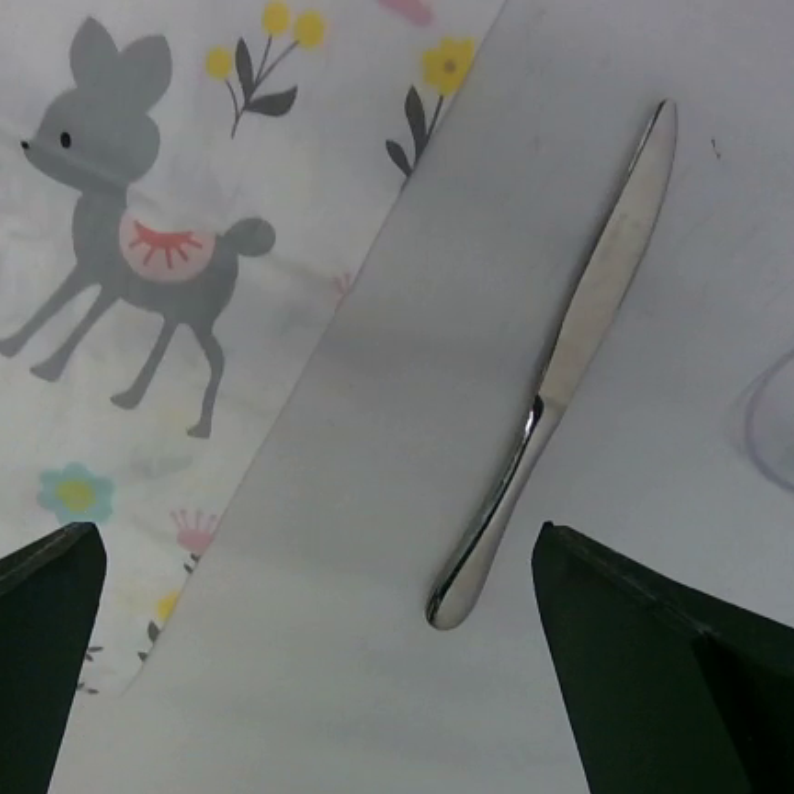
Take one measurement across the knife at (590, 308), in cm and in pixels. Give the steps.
Real size: about 18.7 cm
Edges: (441, 630), (677, 121)
Apparent size = sqrt((677 - 441)^2 + (630 - 121)^2) = 561 px
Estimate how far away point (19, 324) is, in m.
0.216
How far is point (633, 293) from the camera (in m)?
0.225
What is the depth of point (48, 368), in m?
0.223
